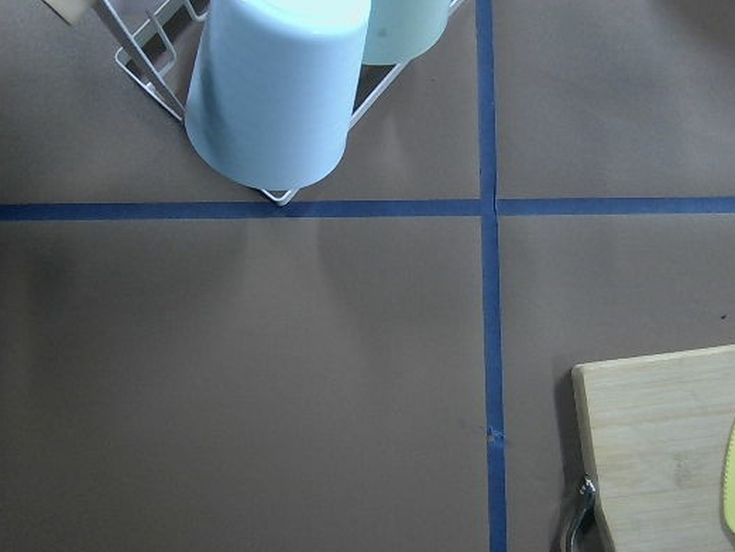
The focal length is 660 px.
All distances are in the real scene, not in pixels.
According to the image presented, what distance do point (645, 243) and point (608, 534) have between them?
164 mm

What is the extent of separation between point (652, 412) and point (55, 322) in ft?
1.10

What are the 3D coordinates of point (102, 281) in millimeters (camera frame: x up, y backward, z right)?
(-3, -373, -151)

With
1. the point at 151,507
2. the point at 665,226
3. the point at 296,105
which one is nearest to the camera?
the point at 296,105

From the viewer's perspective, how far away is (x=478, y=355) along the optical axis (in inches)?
14.74

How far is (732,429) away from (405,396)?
0.18 metres

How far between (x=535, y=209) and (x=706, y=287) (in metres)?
0.11

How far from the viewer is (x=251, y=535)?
36.1 centimetres

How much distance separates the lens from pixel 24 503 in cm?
35.9

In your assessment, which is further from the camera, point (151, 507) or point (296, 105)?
point (151, 507)

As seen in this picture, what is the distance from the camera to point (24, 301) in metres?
0.37

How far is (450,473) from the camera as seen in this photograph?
1.206ft

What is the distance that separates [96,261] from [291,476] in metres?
0.17

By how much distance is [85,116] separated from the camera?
382mm

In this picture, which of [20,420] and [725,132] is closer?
[20,420]

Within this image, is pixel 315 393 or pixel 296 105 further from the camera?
pixel 315 393

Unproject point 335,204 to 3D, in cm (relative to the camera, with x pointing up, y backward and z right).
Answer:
(4.2, -38.2, -1.9)

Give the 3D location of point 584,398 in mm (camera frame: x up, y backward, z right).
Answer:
(-67, -361, 119)

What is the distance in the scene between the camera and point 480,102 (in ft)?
1.28

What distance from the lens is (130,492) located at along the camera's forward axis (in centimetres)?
36.1

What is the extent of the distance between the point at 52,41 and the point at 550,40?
0.967 ft

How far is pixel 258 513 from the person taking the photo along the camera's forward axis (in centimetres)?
36.2

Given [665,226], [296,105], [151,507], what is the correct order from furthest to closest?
[665,226], [151,507], [296,105]
